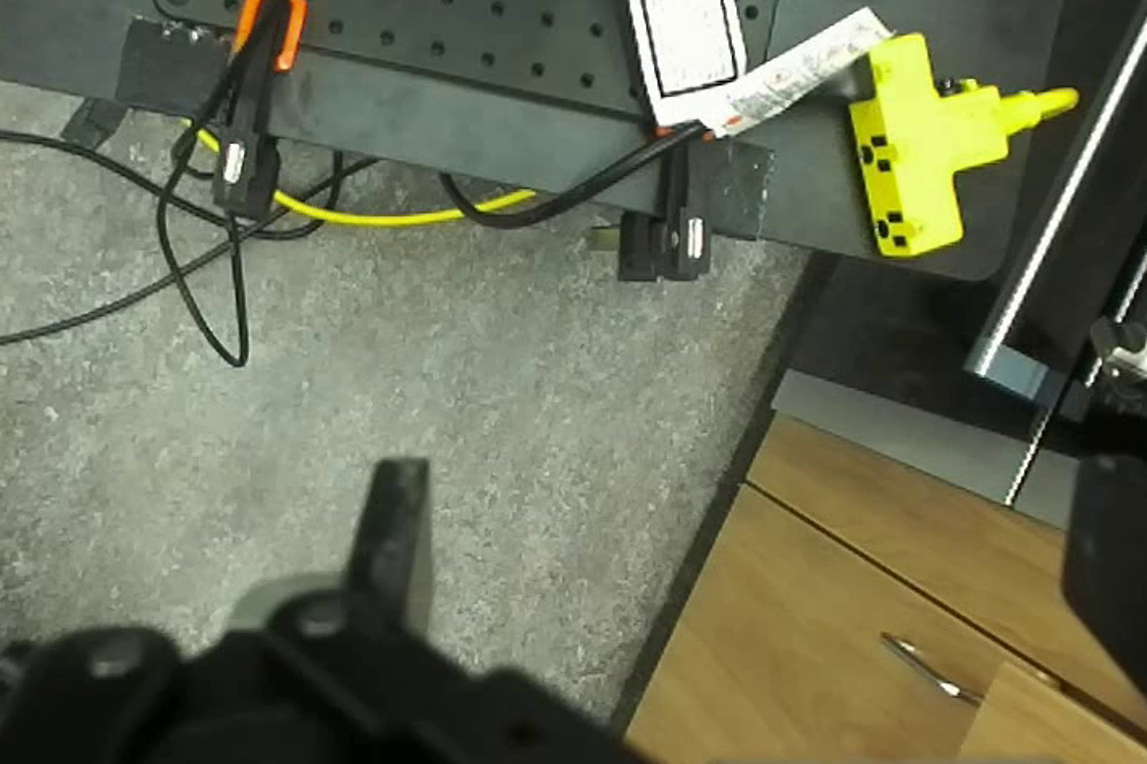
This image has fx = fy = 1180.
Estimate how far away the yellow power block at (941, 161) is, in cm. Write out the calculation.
Physical span ~ 9.7 cm
Endpoints: (908, 256), (971, 80)
Span in the image = sqrt((971 - 908)**2 + (256 - 80)**2) = 187 px
Distance from the camera = focal length * physical span / span in the image = 1180 * 9.7 / 187 = 61.2 cm
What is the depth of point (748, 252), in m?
1.395
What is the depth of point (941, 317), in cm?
98.1
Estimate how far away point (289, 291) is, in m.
1.358
